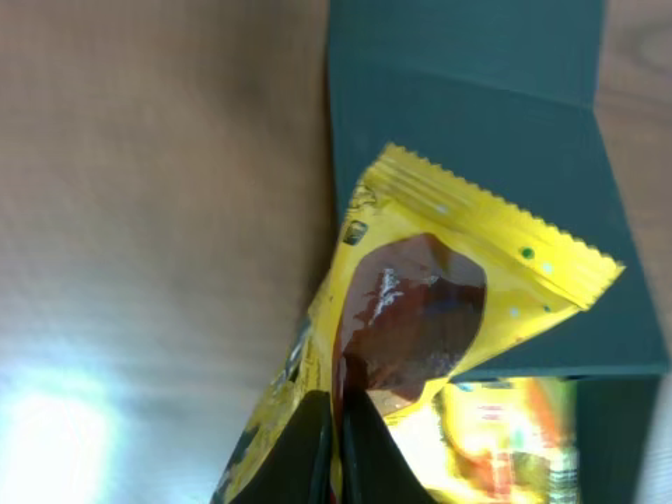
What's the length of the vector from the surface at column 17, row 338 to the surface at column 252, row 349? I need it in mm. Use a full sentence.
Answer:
Taking depth into account, the surface at column 17, row 338 and the surface at column 252, row 349 are 117 mm apart.
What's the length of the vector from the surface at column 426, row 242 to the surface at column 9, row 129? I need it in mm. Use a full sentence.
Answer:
Taking depth into account, the surface at column 426, row 242 and the surface at column 9, row 129 are 211 mm apart.
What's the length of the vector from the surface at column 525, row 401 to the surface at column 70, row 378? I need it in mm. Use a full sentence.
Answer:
Taking depth into account, the surface at column 525, row 401 and the surface at column 70, row 378 are 262 mm apart.
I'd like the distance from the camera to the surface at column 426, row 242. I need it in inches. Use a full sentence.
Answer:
The surface at column 426, row 242 is at a depth of 3.9 in.
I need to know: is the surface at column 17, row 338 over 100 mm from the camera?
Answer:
Yep.
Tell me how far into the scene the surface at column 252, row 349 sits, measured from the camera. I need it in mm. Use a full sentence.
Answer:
The range from the camera to the surface at column 252, row 349 is 261 mm.
